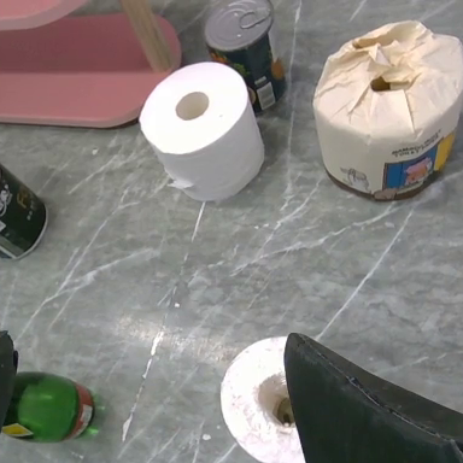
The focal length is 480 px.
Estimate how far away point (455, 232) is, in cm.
44.4
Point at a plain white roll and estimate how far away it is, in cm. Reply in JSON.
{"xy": [197, 119], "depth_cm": 46.8}
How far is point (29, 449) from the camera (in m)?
0.532
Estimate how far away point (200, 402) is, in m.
0.479
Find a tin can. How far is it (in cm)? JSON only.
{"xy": [240, 33], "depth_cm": 47.7}
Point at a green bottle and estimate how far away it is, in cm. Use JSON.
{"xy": [52, 409], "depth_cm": 44.4}
